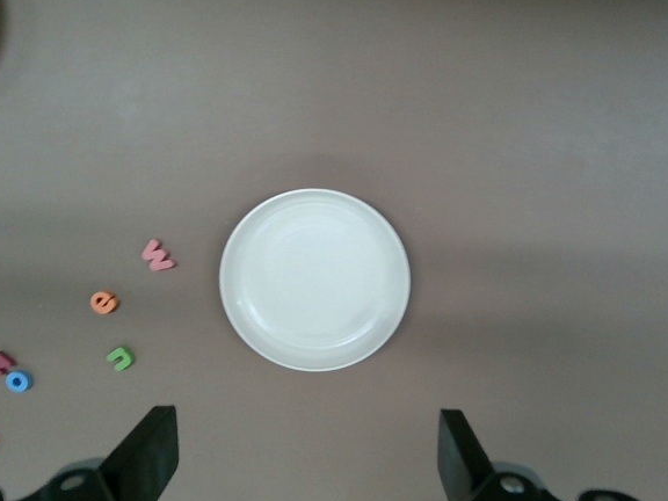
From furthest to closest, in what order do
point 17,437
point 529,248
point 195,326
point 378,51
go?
1. point 17,437
2. point 195,326
3. point 529,248
4. point 378,51

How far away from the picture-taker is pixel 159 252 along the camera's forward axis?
19.42 inches

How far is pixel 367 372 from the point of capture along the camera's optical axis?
1.686 feet

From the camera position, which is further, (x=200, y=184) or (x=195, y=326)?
(x=195, y=326)

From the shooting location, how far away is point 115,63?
46.1cm

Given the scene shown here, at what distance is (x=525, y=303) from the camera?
0.491 meters

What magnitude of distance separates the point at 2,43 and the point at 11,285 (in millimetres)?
258

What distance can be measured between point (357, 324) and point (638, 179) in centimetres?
33.4

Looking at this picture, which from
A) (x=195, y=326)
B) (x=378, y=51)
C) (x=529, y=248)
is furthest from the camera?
(x=195, y=326)

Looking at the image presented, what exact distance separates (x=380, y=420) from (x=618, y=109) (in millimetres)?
423

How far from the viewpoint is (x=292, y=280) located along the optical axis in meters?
0.490

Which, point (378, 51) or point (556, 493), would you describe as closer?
point (378, 51)

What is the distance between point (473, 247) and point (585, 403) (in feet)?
0.756

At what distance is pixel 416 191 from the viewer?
0.473 m

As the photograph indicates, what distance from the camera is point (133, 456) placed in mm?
116

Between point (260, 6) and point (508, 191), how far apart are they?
1.033ft

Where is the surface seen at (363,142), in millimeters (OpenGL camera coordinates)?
(31, 112, -466)

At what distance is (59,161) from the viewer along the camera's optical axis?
1.582 ft

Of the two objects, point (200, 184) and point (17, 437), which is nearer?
point (200, 184)

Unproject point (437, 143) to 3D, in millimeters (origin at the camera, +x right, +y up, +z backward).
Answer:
(107, 111, -463)

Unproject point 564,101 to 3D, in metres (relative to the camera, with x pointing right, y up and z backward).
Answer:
(0.234, 0.152, -0.451)

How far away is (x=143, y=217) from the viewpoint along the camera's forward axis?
490mm

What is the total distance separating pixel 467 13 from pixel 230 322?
1.340 ft
